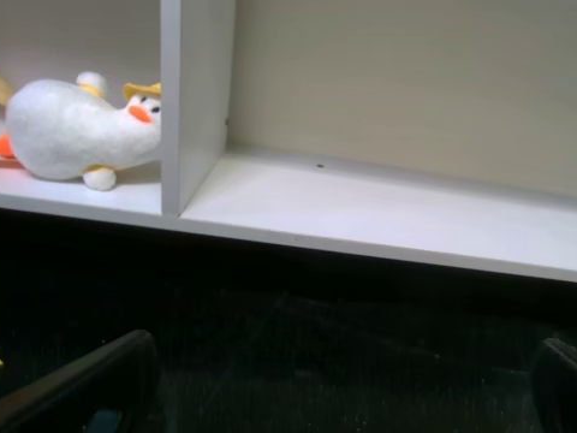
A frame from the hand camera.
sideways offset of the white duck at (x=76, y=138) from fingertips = Left 0.21 m
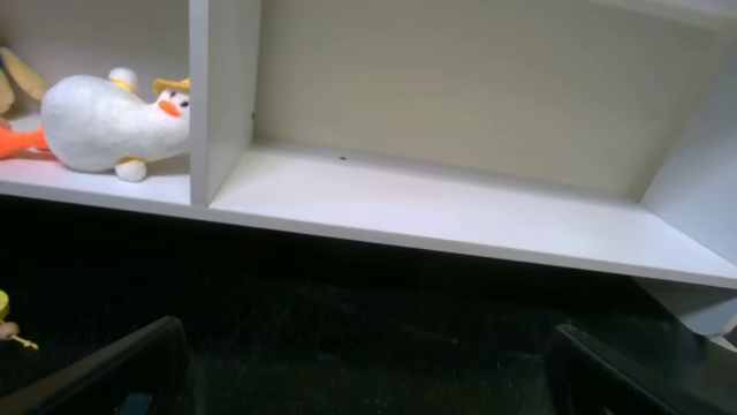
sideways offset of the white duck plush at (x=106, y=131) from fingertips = Left 0.21 m
